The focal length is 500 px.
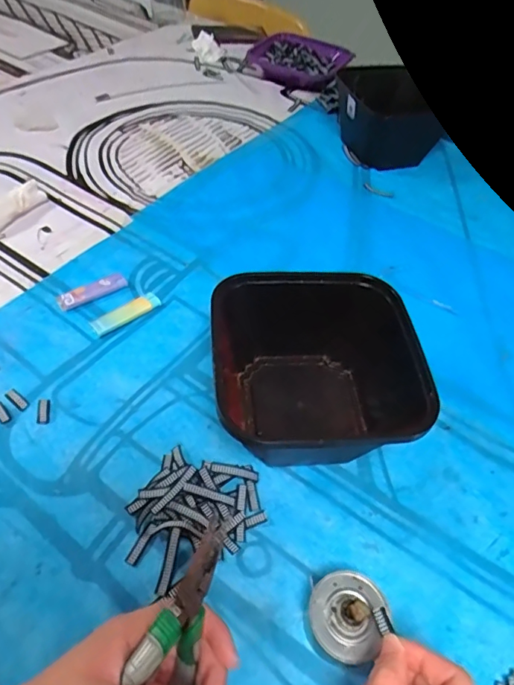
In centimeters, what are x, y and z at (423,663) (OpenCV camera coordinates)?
(10.6, 20.5, 31.8)

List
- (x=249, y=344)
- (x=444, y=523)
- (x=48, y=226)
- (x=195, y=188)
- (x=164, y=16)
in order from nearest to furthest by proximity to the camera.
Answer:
(x=444, y=523)
(x=249, y=344)
(x=48, y=226)
(x=195, y=188)
(x=164, y=16)

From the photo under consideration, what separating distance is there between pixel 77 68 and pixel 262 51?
1.262ft

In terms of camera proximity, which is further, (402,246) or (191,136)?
(191,136)

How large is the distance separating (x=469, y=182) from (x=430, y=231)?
7.20 inches

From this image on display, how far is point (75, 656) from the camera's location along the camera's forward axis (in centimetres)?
28.9

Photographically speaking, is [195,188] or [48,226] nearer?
[48,226]

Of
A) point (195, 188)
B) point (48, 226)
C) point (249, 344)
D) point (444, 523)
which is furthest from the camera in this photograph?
point (195, 188)

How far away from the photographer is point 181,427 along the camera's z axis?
0.487 metres

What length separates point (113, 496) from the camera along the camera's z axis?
436 millimetres

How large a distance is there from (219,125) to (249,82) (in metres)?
0.236

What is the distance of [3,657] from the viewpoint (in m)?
0.356

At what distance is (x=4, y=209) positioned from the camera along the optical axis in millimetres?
658

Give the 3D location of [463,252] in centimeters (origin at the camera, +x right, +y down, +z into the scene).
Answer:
(29.0, -12.6, 69.8)

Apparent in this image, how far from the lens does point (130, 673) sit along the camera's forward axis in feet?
0.935

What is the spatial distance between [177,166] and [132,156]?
0.073 meters

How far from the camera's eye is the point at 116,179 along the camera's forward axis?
74.6 cm

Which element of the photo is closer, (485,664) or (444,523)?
(485,664)

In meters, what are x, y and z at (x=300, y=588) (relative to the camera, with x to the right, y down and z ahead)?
(0.035, 0.199, 0.402)

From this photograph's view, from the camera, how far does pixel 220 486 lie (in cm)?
44.2

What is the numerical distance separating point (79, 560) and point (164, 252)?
0.383 metres

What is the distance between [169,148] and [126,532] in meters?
0.624

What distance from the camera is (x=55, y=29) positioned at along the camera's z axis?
3.847 feet
